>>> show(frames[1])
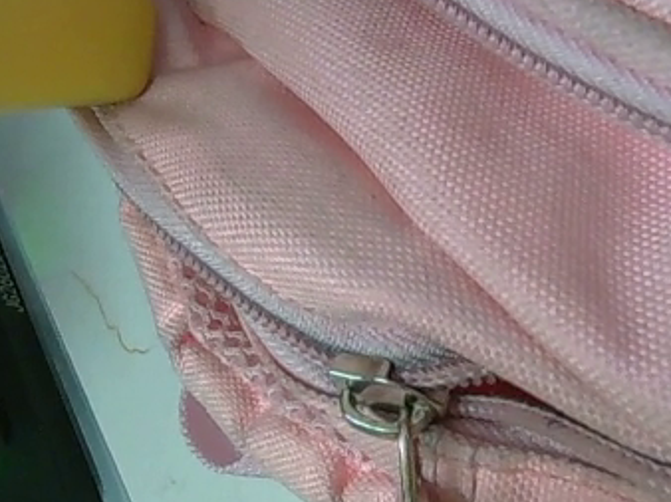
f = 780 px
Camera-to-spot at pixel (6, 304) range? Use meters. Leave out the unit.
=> 0.266
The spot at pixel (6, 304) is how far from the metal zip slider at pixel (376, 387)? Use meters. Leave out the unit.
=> 0.202
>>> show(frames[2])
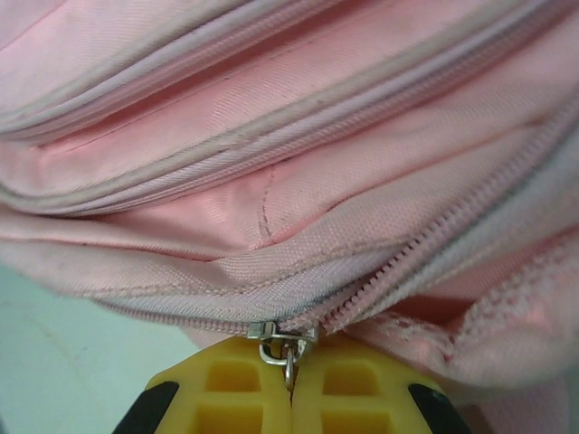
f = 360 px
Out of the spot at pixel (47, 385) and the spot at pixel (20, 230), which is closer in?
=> spot at pixel (20, 230)
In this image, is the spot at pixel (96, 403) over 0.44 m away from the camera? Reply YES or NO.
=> NO.
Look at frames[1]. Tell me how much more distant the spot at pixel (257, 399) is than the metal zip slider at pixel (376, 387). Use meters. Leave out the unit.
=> 0.024
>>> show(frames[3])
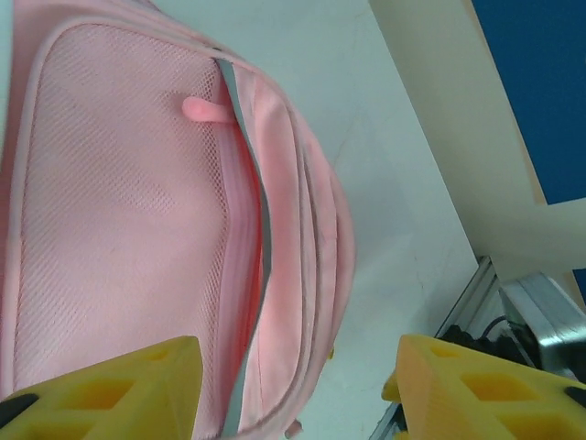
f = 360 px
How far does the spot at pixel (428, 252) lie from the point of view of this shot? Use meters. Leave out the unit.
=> 0.566
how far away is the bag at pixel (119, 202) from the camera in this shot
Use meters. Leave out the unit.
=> 0.179
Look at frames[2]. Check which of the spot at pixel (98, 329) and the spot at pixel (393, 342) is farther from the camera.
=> spot at pixel (98, 329)
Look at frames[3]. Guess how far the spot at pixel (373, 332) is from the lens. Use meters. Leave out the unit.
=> 0.441
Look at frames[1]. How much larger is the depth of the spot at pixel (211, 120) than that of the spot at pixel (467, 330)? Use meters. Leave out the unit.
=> 0.024
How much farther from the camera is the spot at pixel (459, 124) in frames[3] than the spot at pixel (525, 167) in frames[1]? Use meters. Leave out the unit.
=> 0.560
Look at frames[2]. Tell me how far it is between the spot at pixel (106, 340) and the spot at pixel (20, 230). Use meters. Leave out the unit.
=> 0.098
